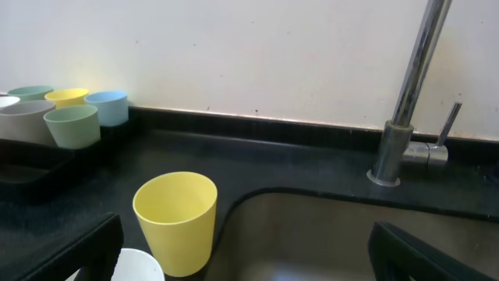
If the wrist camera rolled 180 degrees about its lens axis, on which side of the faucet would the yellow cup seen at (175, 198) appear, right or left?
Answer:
right
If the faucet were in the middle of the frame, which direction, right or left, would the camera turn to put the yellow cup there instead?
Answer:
left
